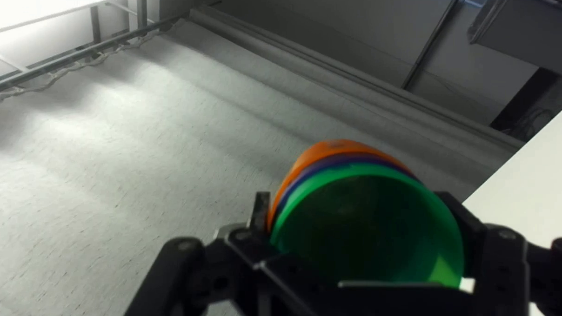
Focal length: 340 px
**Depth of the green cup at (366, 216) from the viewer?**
approximately 0.19 m

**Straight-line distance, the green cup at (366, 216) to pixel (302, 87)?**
approximately 1.92 m

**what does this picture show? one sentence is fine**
a close-up from a gripper's camera of nested, brightly colored cups held in black fingers, in front of a pale grey rippled backdrop.

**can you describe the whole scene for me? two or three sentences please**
a black gripper is holding what looks like a stack of colorful round cups, with green, purple and orange rims showing. behind it there's a pale grey, wavy surface that looks like hanging fabric, with a metal rail along one edge. a plain white surface shows on the right.

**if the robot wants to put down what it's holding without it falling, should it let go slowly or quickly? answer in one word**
slowly

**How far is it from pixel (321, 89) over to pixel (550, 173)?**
approximately 1.55 m

